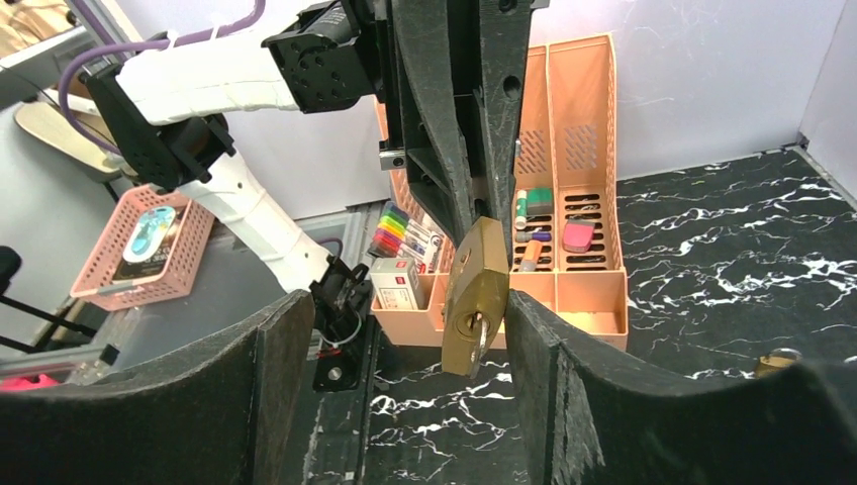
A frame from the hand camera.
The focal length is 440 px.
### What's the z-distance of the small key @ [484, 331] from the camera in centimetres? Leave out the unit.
14.6

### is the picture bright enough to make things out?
yes, it's well lit and most things are easy to see.

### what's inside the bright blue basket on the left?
the basket there is pink, not blue

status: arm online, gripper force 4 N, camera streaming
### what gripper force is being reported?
the gripper force is reported as 4 N.

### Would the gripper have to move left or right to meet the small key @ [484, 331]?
right

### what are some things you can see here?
a padlock, a robot arm, markers, a pink basket, a marble-patterned surface

